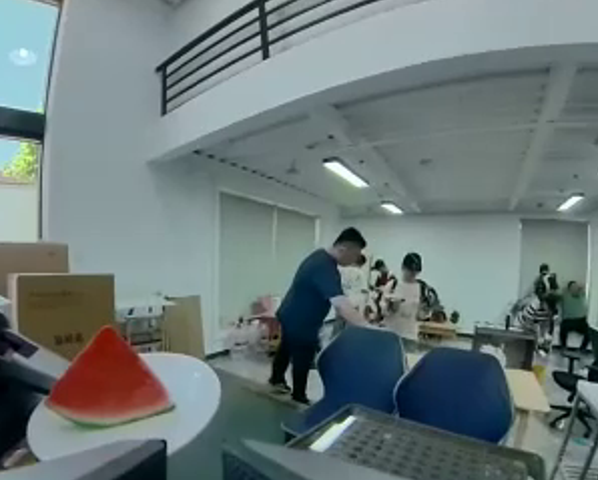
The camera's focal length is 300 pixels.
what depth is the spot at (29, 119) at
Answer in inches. 88.4 inches
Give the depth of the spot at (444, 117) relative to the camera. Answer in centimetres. 303.4 centimetres
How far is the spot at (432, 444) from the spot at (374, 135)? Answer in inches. 130.2 inches
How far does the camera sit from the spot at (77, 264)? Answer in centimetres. 247.0 centimetres
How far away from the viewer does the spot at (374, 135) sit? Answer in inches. 139.9 inches
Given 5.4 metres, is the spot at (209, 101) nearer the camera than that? yes
